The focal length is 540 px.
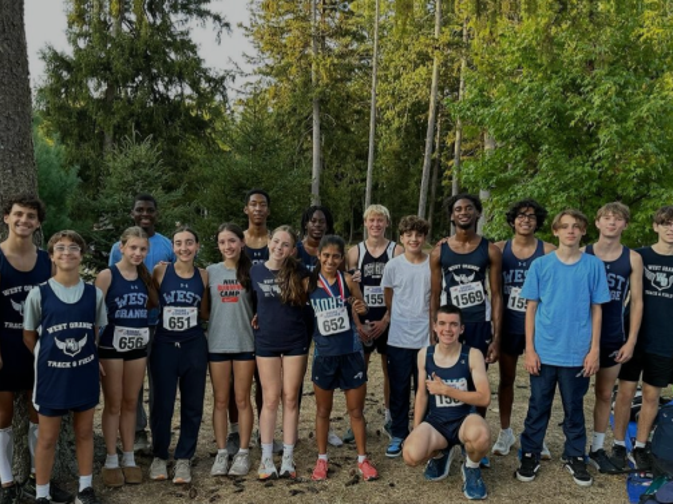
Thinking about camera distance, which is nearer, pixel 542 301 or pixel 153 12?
pixel 542 301

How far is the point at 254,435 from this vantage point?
197 inches

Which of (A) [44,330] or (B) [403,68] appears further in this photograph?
(B) [403,68]

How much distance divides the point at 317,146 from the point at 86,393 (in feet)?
58.3

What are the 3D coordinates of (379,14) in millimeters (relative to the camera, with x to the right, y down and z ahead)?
(1691, -9436, 21390)

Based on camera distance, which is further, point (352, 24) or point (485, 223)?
point (352, 24)

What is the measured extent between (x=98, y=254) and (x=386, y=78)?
18.5 m

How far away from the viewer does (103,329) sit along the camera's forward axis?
3734mm

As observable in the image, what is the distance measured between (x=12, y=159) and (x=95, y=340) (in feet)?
4.85

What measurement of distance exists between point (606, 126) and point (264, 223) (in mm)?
6594

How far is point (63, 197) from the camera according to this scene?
10.5m

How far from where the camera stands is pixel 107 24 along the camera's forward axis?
52.1 ft

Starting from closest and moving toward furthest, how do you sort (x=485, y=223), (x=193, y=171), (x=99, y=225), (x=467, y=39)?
(x=99, y=225), (x=485, y=223), (x=193, y=171), (x=467, y=39)

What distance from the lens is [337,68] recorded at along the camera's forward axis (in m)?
20.4

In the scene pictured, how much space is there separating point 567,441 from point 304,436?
7.52 ft

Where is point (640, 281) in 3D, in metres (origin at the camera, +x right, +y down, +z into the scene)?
(2.31, 0.22, 4.14)

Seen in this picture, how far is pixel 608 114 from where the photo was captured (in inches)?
347

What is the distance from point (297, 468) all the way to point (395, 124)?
916 inches

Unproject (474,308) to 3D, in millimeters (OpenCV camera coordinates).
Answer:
(1101, 450, 4331)

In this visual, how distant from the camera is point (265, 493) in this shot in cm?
391

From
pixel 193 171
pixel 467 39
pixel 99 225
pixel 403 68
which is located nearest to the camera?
pixel 99 225

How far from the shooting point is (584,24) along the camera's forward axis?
481 centimetres

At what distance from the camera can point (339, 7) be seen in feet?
65.2
